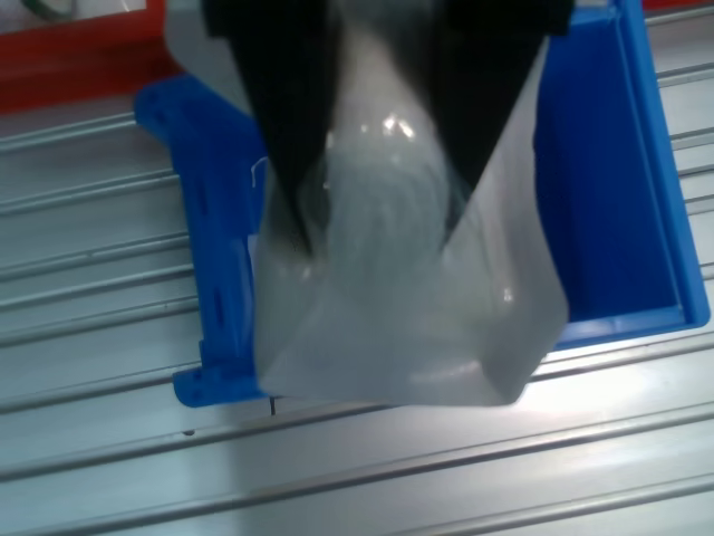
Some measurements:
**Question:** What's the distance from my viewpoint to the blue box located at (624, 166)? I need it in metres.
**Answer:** About 0.320 metres.

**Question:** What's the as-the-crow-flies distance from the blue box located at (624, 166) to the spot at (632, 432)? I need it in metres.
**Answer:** About 0.171 metres.

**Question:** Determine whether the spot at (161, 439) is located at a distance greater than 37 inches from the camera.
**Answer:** No.

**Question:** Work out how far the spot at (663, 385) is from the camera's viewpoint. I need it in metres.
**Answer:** About 0.405 metres.

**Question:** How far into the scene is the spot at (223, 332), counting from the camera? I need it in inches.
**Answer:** About 13.8 inches.

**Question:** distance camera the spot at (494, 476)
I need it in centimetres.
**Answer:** About 40.4 centimetres.

